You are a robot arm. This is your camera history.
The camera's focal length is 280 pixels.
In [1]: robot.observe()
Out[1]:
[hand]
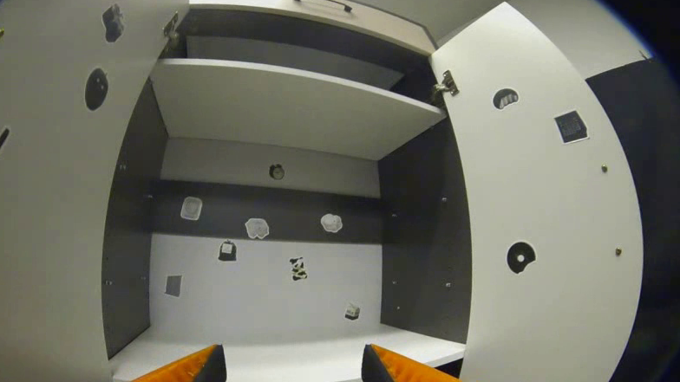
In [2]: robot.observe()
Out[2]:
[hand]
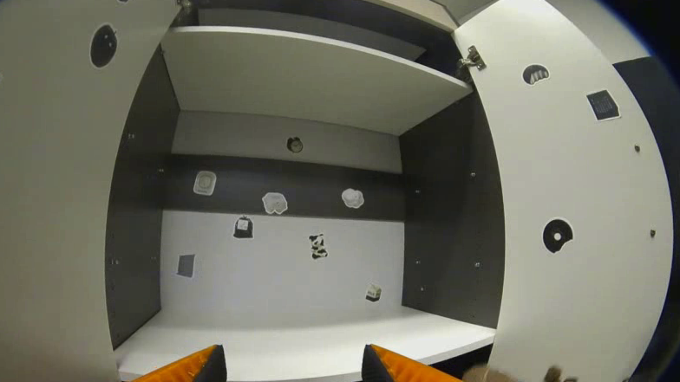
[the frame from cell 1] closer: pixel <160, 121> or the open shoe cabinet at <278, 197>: pixel <160, 121>
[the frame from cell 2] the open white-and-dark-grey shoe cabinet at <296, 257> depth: 47 centimeters
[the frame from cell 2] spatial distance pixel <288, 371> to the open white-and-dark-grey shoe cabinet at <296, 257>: 28 centimeters
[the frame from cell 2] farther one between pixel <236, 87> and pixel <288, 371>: pixel <236, 87>
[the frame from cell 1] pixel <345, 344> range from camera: 38 centimeters
